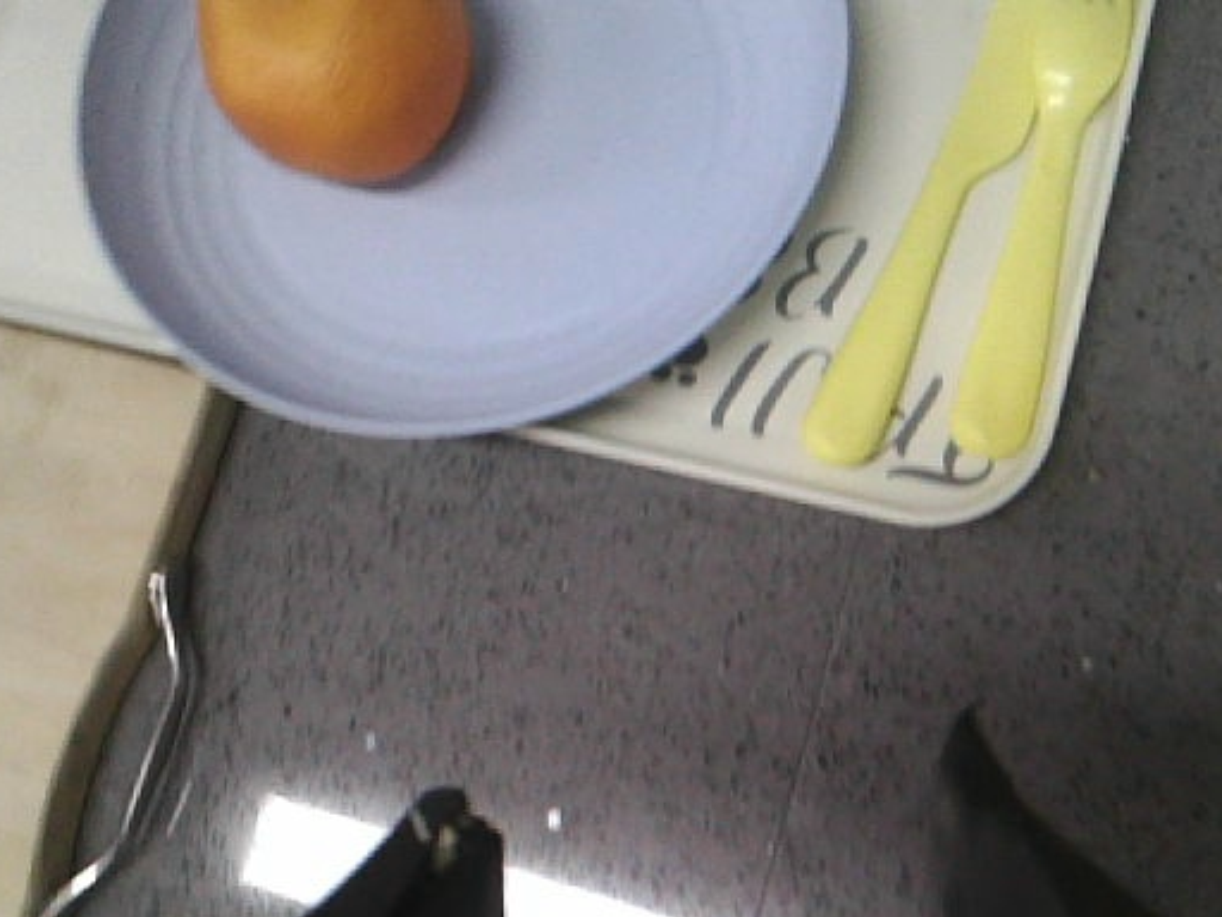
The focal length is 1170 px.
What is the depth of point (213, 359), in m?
0.325
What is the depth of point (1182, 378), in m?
0.325
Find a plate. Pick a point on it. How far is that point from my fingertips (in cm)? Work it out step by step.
Where the fingertips would meet: pixel (714, 868), depth ≈ 11.7 cm
Plate: pixel (631, 161), depth ≈ 35.7 cm
Forward = object depth − fingertip depth = 35.7 − 11.7 = 24.0 cm
Right of the fingertips ≈ -1.9 cm
Down from the fingertips ≈ -14.8 cm
Straight-line distance = √(forward² + right² + down²) = √(24.0² + (-1.9)² + (-14.8)²) = 28.3 cm
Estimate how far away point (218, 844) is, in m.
0.339
